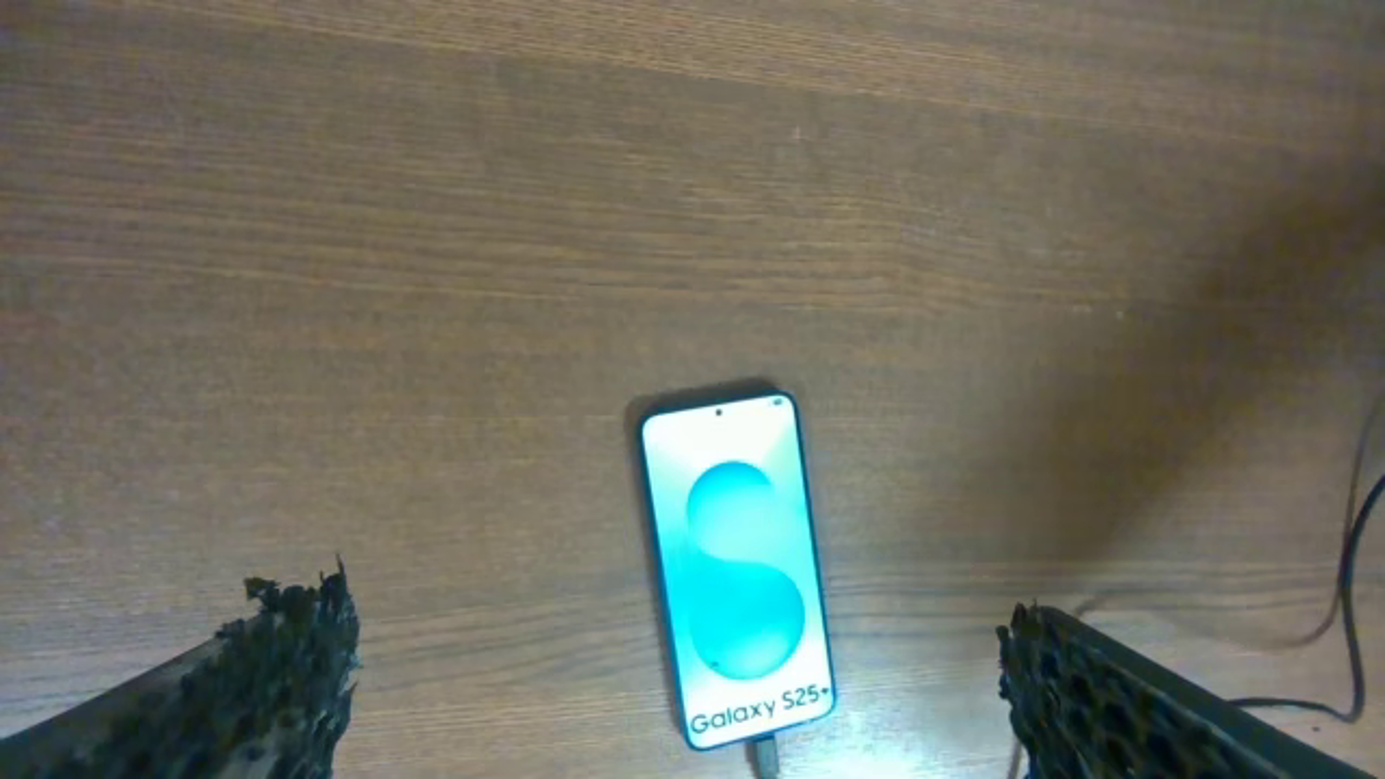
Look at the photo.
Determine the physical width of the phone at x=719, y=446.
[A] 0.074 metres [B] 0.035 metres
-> [A]
